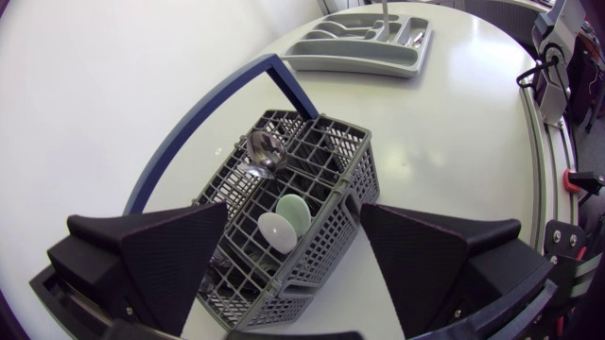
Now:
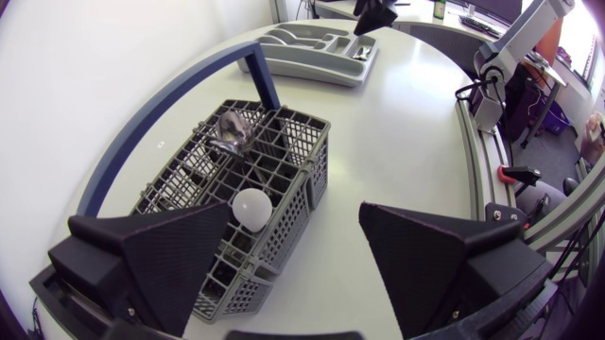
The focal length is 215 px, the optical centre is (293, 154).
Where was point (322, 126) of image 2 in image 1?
[363, 135]
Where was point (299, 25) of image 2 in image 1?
[347, 15]
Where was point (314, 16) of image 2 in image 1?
[365, 2]
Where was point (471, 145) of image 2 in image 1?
[537, 142]
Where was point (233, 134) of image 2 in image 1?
[269, 151]
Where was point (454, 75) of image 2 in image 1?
[515, 54]
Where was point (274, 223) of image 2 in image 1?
[305, 244]
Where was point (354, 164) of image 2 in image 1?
[411, 169]
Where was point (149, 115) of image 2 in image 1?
[165, 154]
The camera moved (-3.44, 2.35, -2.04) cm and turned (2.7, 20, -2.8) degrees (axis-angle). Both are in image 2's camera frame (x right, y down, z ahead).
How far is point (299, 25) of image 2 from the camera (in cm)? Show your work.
Same point in image 1: (347, 15)
Lens distortion: too large to triangulate
Depth by eye ≈ 63.9 cm
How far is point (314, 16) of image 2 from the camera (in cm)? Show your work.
Same point in image 1: (365, 2)
Lens distortion: too large to triangulate
Depth by eye ≈ 127.1 cm
